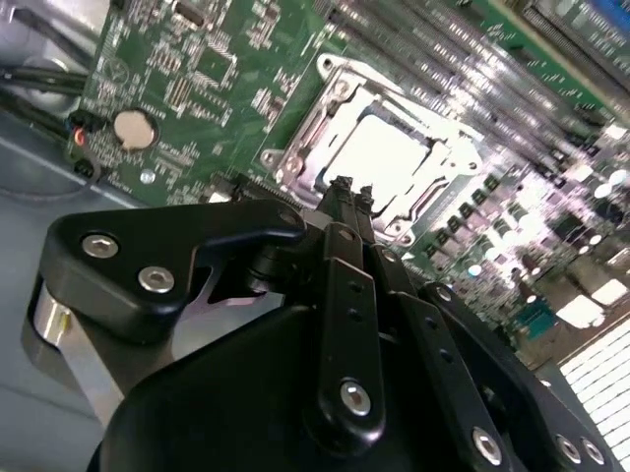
- Which would the camera see as farther away: the cpu cover at (325,93) or the spot at (219,368)? Reply in plain English.
- The cpu cover at (325,93) is further away.
- How far back from the lens is the spot at (514,204)? Reply in plain English.
- Depth: 221 millimetres.
- In this picture, how far from the camera is the spot at (566,28)? Reply in plain English.
- It's 167 millimetres away.
